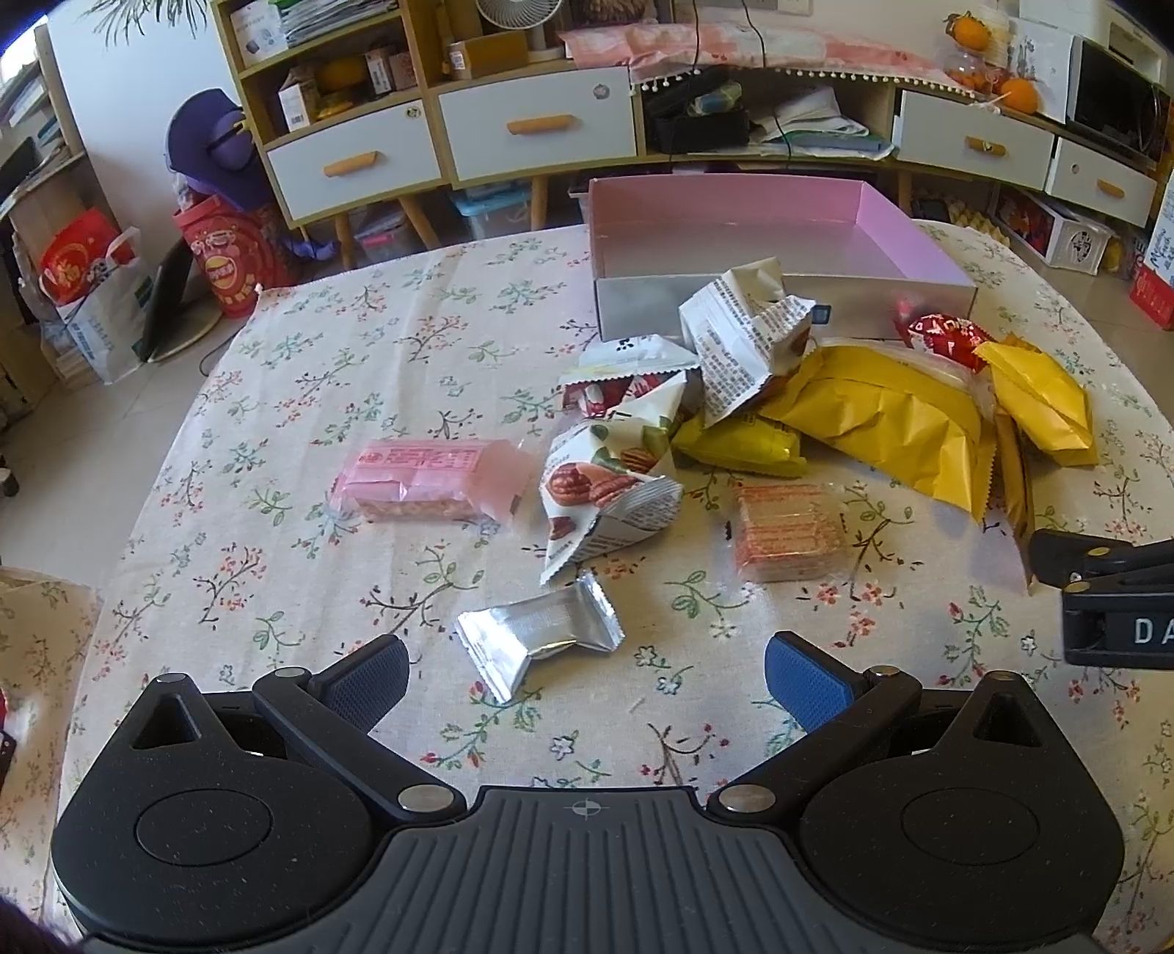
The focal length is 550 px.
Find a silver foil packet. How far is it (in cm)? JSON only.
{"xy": [539, 635], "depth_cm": 19.8}
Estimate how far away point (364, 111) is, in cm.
80.6
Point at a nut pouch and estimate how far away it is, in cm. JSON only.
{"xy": [608, 487], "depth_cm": 20.4}
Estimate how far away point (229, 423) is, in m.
0.345
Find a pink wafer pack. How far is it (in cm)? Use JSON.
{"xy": [434, 481], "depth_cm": 24.4}
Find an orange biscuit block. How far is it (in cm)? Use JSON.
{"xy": [789, 529], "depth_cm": 20.5}
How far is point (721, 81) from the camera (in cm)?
78.2
